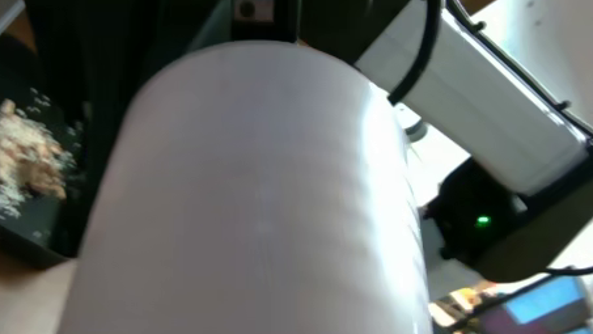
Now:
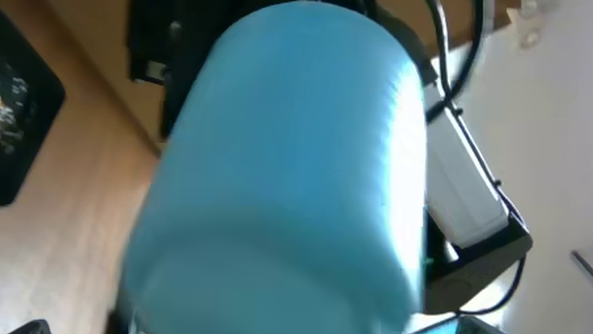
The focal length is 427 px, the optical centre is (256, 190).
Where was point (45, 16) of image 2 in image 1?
hidden
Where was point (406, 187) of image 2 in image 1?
moved
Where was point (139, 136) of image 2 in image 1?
hidden
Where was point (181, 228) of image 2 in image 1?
out of view
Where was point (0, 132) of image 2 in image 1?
[64, 179]
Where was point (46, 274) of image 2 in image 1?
hidden
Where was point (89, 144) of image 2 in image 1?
hidden
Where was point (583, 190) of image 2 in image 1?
out of view
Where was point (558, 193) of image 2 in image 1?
out of view
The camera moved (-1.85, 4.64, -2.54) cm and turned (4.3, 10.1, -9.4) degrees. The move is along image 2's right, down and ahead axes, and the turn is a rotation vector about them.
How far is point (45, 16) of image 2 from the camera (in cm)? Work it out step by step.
In image 1: hidden, so can't triangulate
Estimated depth ~ 71.7 cm
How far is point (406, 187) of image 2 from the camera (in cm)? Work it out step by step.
In image 1: it moved, so can't triangulate
Estimated depth ~ 8.3 cm
